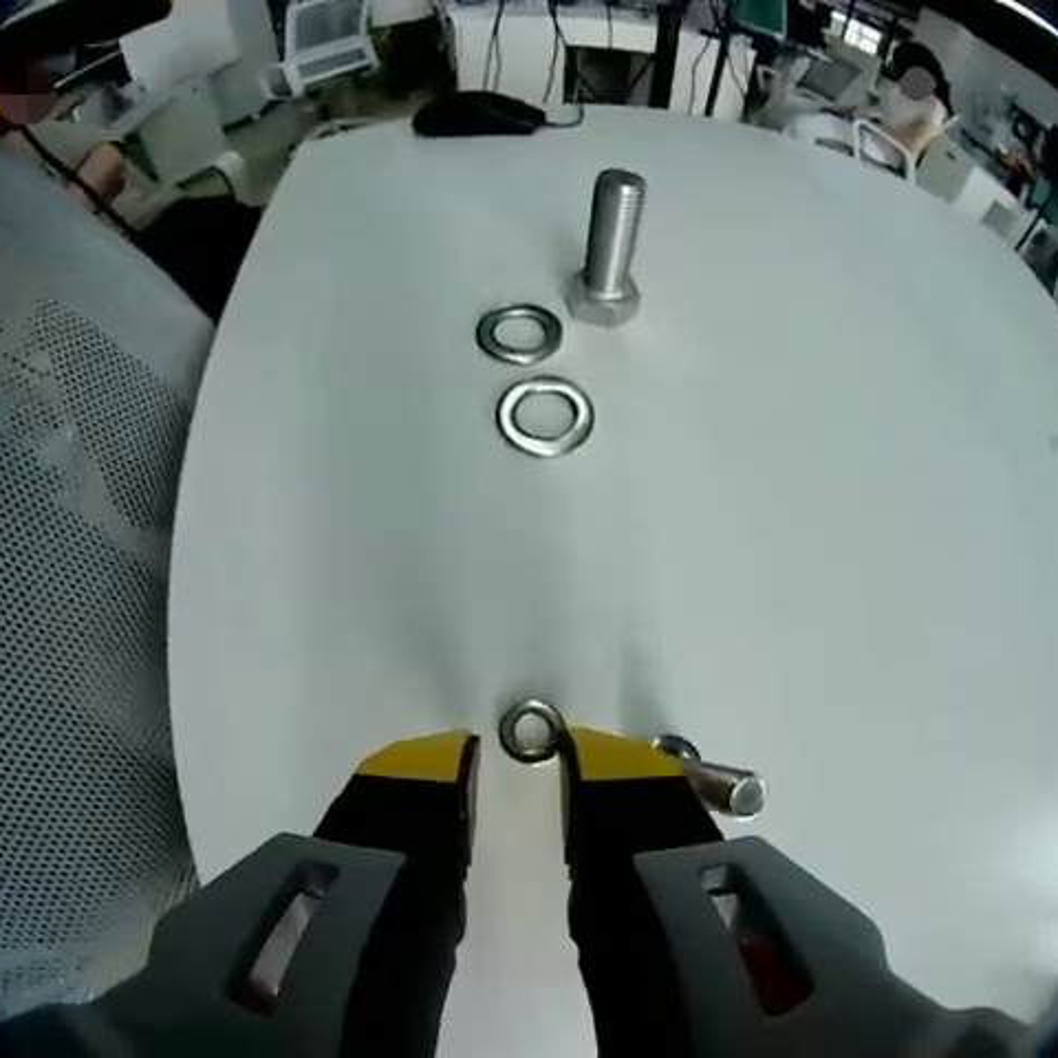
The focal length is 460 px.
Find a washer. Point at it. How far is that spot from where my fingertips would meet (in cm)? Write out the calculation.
Where the fingertips would meet: at (542, 710), depth: about 12.8 cm
Washer: at (538, 446), depth: about 15.9 cm
Forward = object depth - fingertip depth = 15.9 - 12.8 = 3.1 cm
Right of the fingertips: about 0.1 cm
Down from the fingertips: about -8.2 cm
Total distance = sqrt(forward^2 + right^2 + down^2) = sqrt(3.1^2 + 0.1^2 + (-8.2)^2) = 8.8 cm
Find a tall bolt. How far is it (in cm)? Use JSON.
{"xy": [600, 298], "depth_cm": 17.5}
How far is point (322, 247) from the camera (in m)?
0.221
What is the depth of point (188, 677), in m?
0.132
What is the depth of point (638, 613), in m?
0.138
